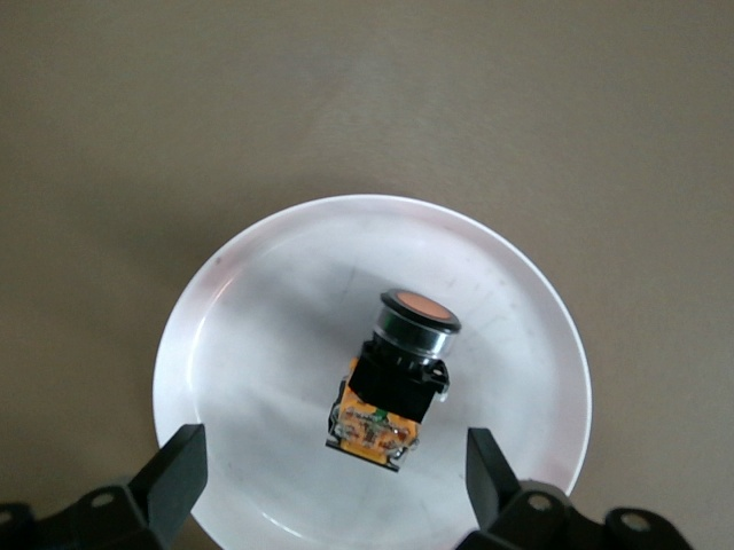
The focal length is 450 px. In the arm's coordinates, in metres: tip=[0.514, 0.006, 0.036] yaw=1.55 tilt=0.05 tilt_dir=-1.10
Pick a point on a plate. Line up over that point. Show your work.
Plate: at (265, 377)
Going straight down, the gripper lands at: (344, 418)
Error right in the image ≈ -0.038 m
Error up in the image ≈ 0.009 m
Image right, in the arm's axes = (cos(yaw), sin(yaw)) = (cos(1.55), sin(1.55)) = (0.021, 1.000)
Image up, in the arm's axes = (-sin(yaw), cos(yaw)) = (-1.000, 0.021)
Move = error right × image right + error up × image up = -0.038 × (0.021, 1.000) + 0.009 × (-1.000, 0.021) = (-0.010, -0.038) m
New position = tip + move = (0.514, 0.006) + (-0.010, -0.038) = (0.504, -0.032) m
Distance to move = √((-0.010)² + (-0.038)²) = 0.039 m
Lined up to begin with (within 0.02 m)? 0.039 ≥ 0.02, so no
